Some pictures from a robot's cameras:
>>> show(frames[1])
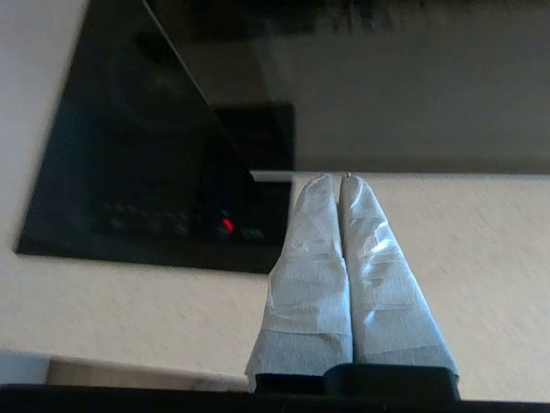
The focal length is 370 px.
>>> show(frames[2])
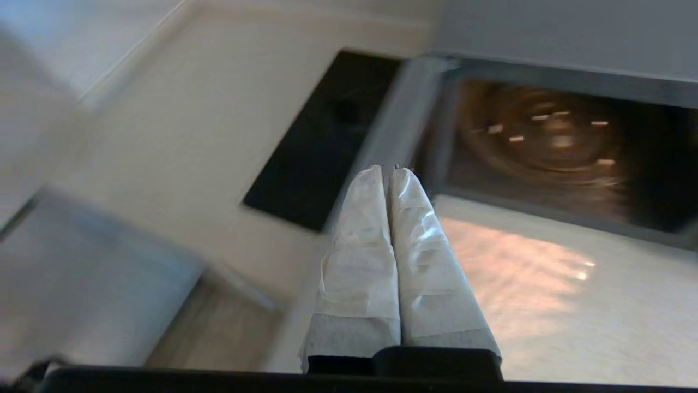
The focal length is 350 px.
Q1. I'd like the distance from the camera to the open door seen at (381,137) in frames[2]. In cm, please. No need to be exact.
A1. 28 centimetres from the camera.

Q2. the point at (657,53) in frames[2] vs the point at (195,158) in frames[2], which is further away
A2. It's the point at (195,158) in frames[2].

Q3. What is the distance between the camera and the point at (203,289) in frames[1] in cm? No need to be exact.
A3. 38 centimetres.

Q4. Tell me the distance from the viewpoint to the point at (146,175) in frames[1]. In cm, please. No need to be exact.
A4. I'd say 42 centimetres.

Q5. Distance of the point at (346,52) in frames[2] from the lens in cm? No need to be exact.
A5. I'd say 75 centimetres.

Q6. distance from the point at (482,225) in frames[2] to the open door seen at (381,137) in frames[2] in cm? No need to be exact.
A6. 32 centimetres

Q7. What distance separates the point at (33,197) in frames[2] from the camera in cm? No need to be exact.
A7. I'd say 78 centimetres.

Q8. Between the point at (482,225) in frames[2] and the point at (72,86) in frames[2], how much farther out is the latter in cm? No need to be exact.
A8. 24 centimetres.

